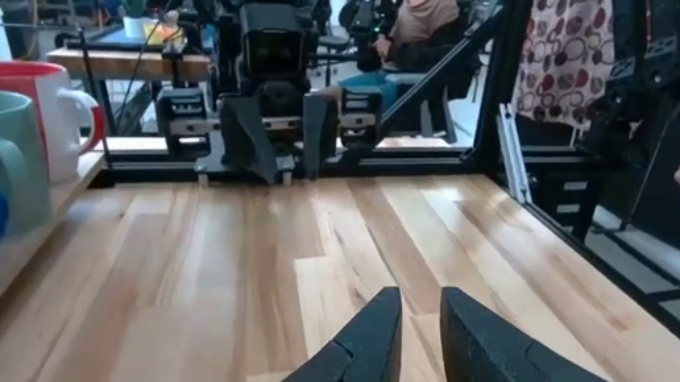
which way to nudge the arm for the red mug, left or right -> left
wrist view, fingers at the red mug, up or down? -> up
